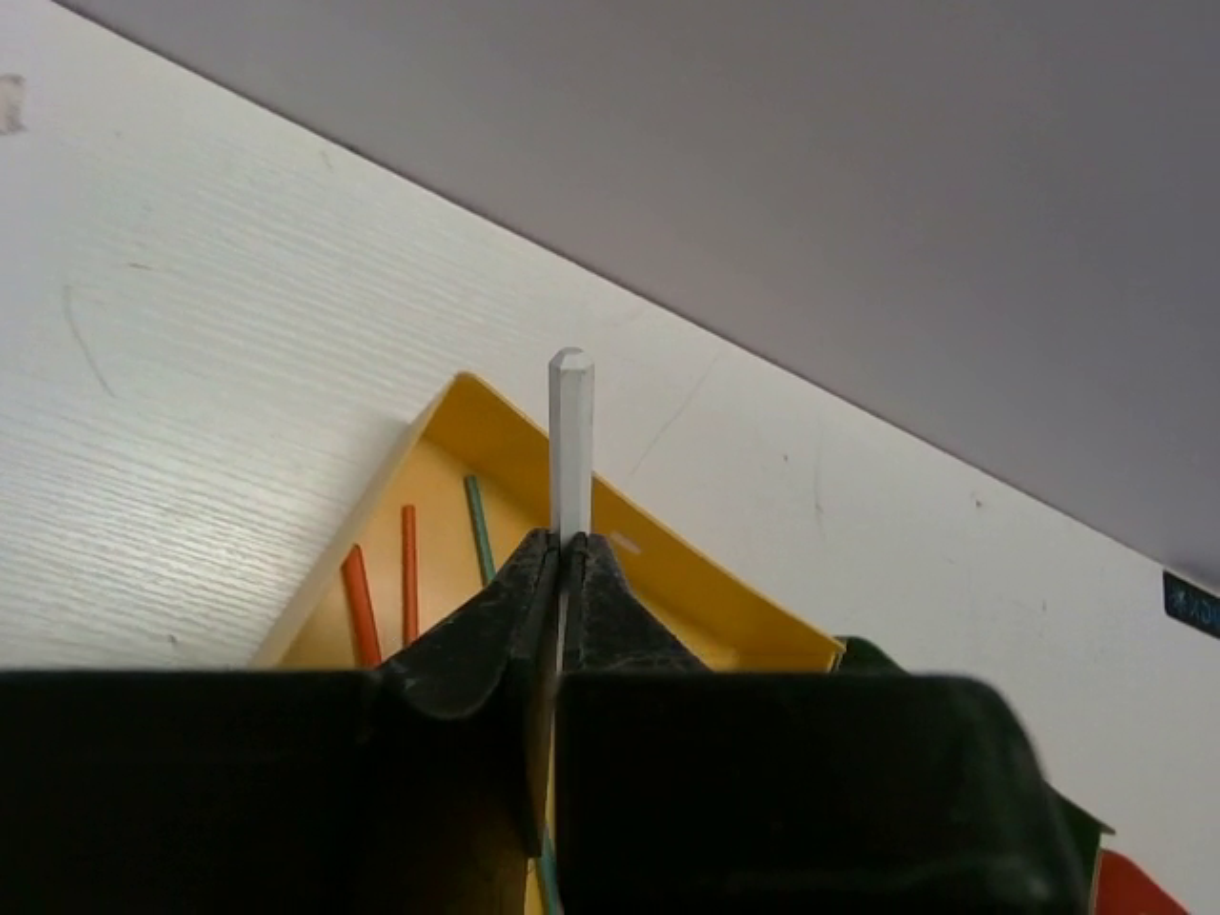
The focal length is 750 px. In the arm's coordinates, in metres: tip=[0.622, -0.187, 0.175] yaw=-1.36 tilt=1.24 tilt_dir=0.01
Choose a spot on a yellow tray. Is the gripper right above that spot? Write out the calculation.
Yellow tray: at (658, 572)
Where the gripper would land: (378, 613)
Gap right in the image: about 0.103 m
Gap up in the image: about 0.020 m
Image right, in the arm's axes = (cos(yaw), sin(yaw)) = (cos(-1.36), sin(-1.36)) = (0.209, -0.978)
Image up, in the arm's axes = (-sin(yaw), cos(yaw)) = (0.978, 0.209)
Move = gap right * image right + gap up * image up = 0.103 * (0.209, -0.978) + 0.020 * (0.978, 0.209) = (0.041, -0.097) m
New position = tip + move = (0.622, -0.187) + (0.041, -0.097) = (0.663, -0.284) m
Length of the move = sqrt(0.041^2 + (-0.097)^2) = 0.105 m
Lined up (within 0.02 m)? 0.105 >= 0.02, so no
